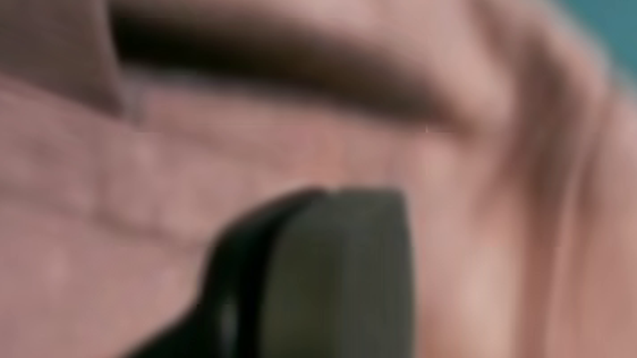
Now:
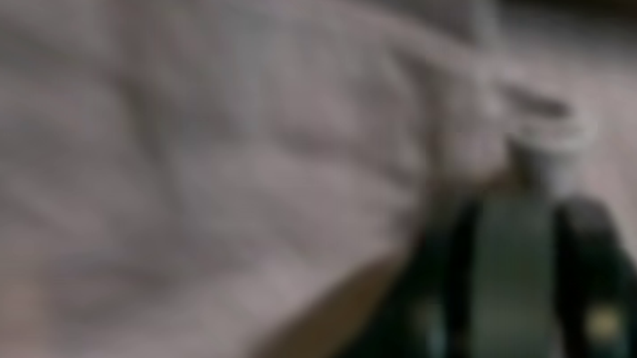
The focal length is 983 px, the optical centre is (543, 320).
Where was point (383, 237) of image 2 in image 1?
[62, 263]
